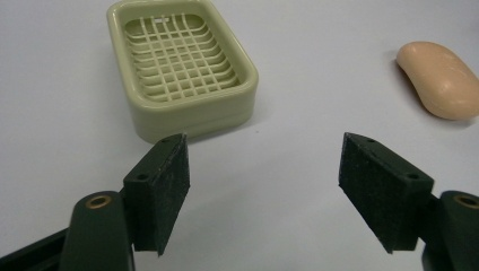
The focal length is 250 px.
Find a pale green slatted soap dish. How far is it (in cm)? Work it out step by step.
Pixel: (189, 71)
Opposite edges: (123, 78), (241, 47)
Size in pixels = sqrt((241 - 123)^2 + (78 - 47)^2) = 122 px
Real size ≈ 8.3 cm
Distance from the camera = focal length * real size / size in pixels = 250 * 8.3 / 122 = 17.0 cm
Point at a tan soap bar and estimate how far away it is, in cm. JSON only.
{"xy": [444, 81], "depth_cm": 20.2}
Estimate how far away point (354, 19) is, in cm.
28.9
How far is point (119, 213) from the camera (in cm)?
6.1
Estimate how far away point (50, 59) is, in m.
0.191
